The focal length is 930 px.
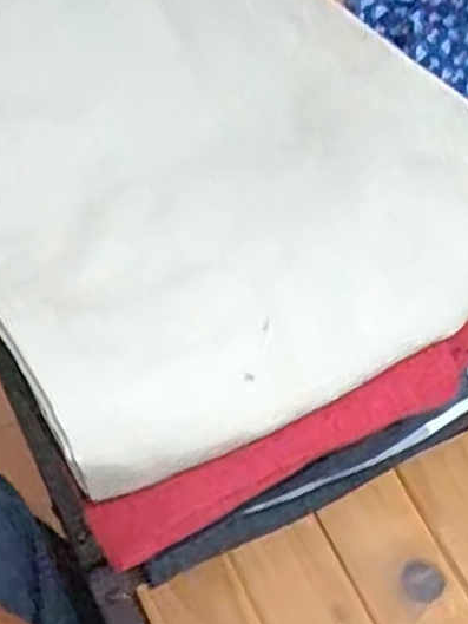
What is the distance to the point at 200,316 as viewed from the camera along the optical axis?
0.393 metres

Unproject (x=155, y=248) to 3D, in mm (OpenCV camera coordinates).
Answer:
(-34, -27, 414)

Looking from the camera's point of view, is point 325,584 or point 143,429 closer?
point 143,429

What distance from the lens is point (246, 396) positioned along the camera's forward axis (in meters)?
0.380

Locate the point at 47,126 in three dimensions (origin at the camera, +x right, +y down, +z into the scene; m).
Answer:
(-0.090, -0.088, 0.471)

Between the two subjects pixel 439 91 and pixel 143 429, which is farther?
pixel 439 91

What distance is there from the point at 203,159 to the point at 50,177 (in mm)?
72

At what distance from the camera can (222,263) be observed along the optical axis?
40.9cm

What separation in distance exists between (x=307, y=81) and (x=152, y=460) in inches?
8.62

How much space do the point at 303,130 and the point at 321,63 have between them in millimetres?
51

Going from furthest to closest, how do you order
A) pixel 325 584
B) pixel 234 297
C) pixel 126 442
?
pixel 325 584, pixel 234 297, pixel 126 442

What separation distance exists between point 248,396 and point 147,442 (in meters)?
0.045

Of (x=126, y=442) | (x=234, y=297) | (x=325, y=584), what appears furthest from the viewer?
(x=325, y=584)

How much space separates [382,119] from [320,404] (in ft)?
0.505

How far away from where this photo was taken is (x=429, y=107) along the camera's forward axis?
45.9cm

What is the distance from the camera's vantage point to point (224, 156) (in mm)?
455

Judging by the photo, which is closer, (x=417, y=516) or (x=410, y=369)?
(x=410, y=369)

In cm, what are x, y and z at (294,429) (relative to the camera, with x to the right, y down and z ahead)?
(2.5, 4.9, 38.6)

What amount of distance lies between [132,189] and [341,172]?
0.096 meters

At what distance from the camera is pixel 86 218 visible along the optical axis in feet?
1.400

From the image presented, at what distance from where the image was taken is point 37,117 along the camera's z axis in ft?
1.563

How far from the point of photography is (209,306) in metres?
0.397

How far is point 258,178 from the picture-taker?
1.450 feet
